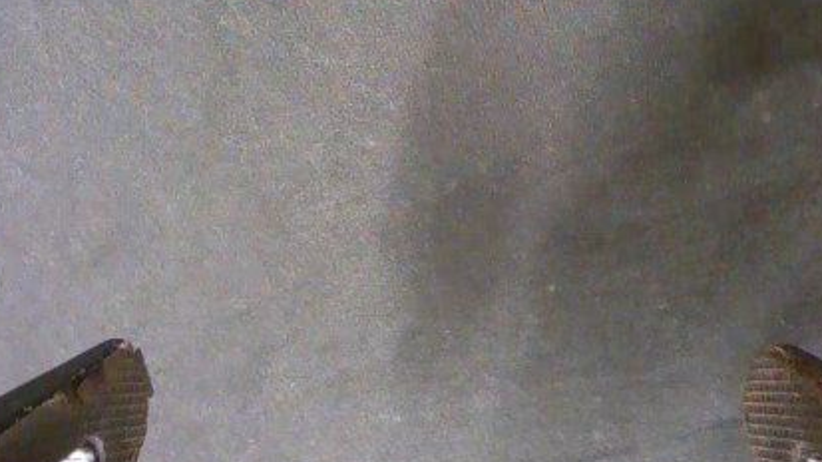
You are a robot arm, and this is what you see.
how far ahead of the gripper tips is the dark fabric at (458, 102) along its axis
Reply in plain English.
The gripper's remaining advance to be level with the dark fabric at (458, 102) is 7.9cm.
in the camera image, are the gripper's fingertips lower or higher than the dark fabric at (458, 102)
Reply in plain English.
In the camera image, the gripper's fingertips appear lower than the dark fabric at (458, 102).
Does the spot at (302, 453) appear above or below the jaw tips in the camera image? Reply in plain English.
In the camera image, the spot at (302, 453) is below the jaw tips.
